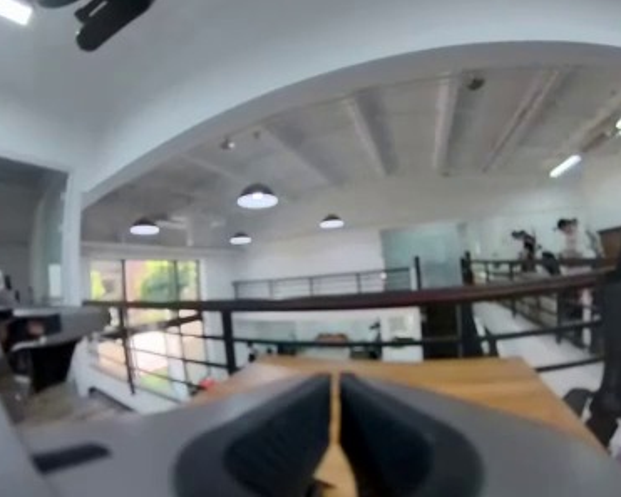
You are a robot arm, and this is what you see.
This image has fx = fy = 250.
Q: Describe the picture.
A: A blurry wide-angle view from a gripper shows a wooden surface, dark railings, hanging dome lamps and bright windows in a white-walled, two-level indoor space.
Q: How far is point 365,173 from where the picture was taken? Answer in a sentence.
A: The estimated depth of point 365,173 from the camera is 6.24 m.
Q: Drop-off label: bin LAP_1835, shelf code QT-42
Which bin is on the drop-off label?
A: LAP_1835
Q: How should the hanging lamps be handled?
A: Switch off and let cool first.
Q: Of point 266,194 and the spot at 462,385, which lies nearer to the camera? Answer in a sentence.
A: Between the spot at 462,385 and point 266,194, the nearer to the camera turns out to be the spot at 462,385.
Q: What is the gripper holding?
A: The gripper doesn't appear to be holding anything clearly identifiable.
